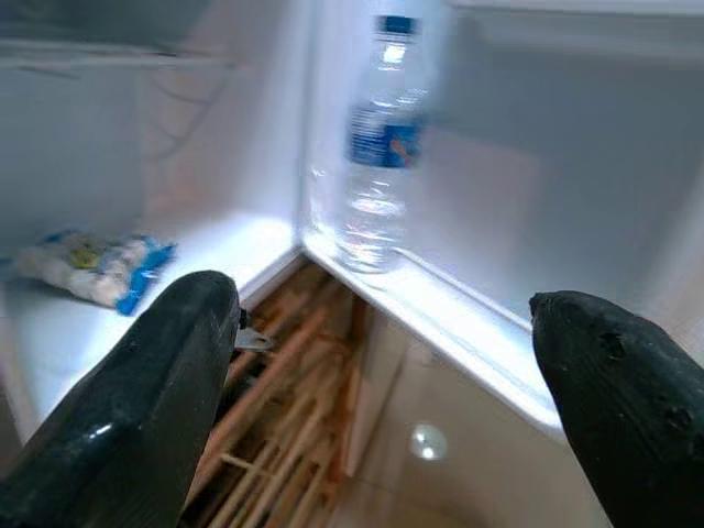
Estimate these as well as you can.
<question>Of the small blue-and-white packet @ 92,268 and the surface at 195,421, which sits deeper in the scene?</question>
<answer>small blue-and-white packet @ 92,268</answer>
